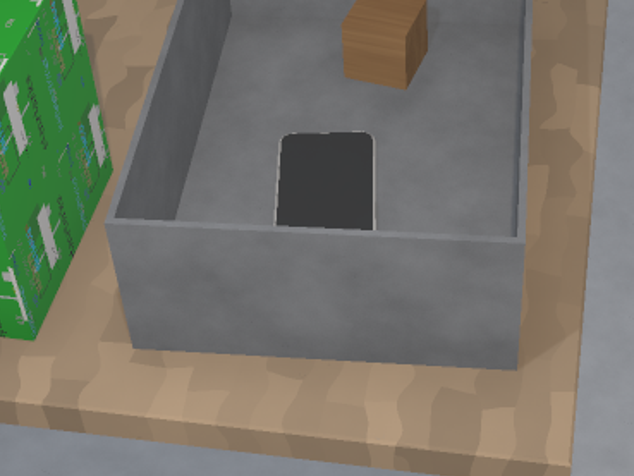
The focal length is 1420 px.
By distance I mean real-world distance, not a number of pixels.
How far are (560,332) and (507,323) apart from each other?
0.226ft

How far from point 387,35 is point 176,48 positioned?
178mm

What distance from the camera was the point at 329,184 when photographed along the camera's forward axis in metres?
1.057

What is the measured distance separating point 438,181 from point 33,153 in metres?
0.305

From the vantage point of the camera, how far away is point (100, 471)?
1.691 meters

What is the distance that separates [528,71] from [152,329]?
30.9cm

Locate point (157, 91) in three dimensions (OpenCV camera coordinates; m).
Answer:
(-0.110, -0.101, 0.980)

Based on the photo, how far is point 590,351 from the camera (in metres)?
1.775

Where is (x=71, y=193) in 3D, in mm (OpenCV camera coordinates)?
(-175, -32, 1016)

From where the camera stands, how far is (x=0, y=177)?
0.894 meters

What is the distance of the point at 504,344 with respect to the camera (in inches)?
36.17

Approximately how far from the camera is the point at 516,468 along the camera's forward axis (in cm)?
89.4

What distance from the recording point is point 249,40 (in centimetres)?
120.1

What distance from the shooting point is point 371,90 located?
3.756ft
